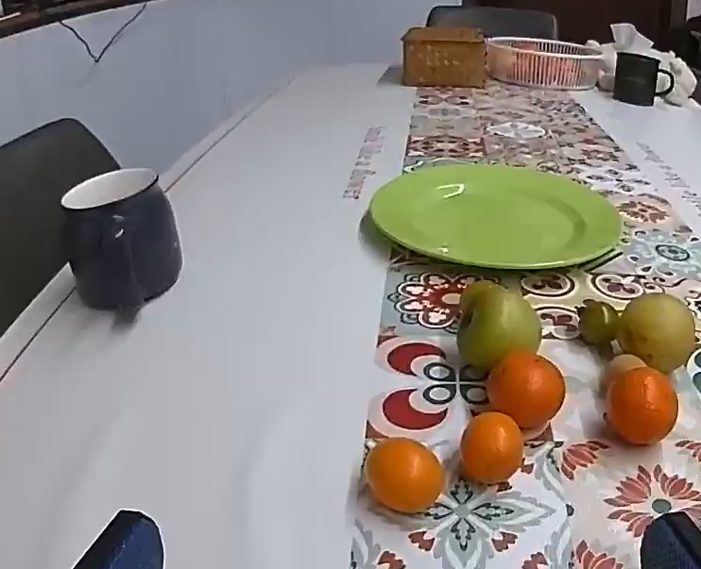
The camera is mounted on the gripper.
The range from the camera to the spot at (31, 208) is 52.7 cm.
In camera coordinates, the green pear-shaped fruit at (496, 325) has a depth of 30.3 cm.
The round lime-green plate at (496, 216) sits 50.8 cm from the camera.
